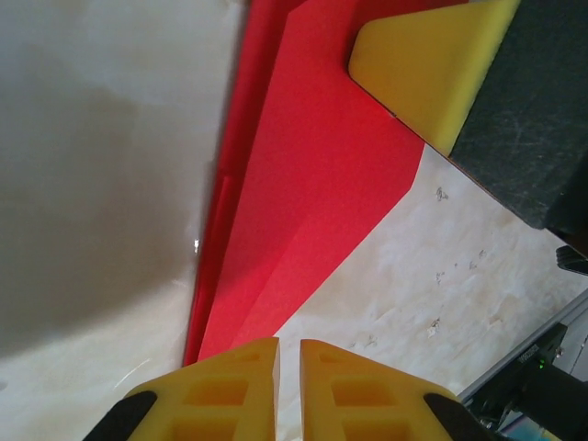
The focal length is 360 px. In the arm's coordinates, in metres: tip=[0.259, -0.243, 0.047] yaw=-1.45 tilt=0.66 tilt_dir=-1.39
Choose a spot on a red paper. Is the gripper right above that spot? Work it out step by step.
Red paper: pixel (333, 161)
Spot straight below the gripper: (228, 295)
Gap right in the image ≈ 0.042 m
Gap up in the image ≈ 0.038 m
Image right, in the arm's axes = (cos(yaw), sin(yaw)) = (cos(-1.45), sin(-1.45)) = (0.121, -0.993)
Image up, in the arm's axes = (-sin(yaw), cos(yaw)) = (0.993, 0.121)
Move = gap right * image right + gap up * image up = 0.042 * (0.121, -0.993) + 0.038 * (0.993, 0.121) = (0.043, -0.037) m
Goal = tip + move = (0.259, -0.243) + (0.043, -0.037) = (0.302, -0.280) m
Distance to move = sqrt(0.043^2 + (-0.037)^2) = 0.057 m
Lined up (within 0.02 m)? 0.057 >= 0.02, so no
